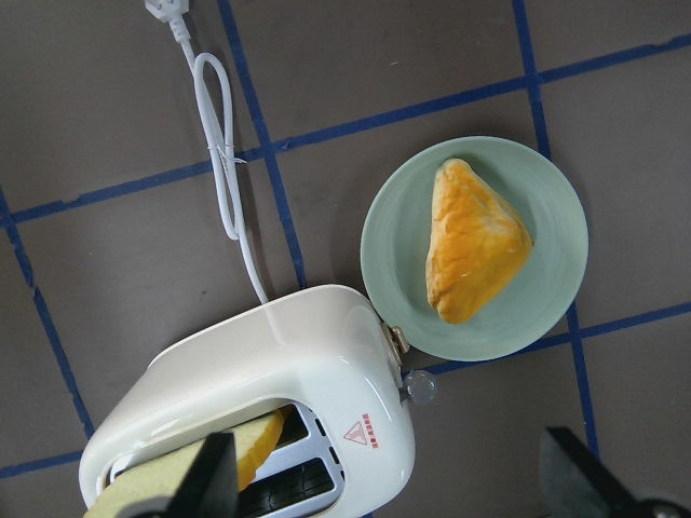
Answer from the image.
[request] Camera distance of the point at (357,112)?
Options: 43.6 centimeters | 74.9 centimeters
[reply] 43.6 centimeters
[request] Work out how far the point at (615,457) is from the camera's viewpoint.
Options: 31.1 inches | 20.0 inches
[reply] 20.0 inches
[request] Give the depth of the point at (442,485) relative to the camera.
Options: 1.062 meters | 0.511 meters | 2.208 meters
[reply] 0.511 meters
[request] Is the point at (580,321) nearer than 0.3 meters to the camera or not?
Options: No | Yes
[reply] No
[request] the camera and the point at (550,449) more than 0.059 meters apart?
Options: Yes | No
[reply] Yes
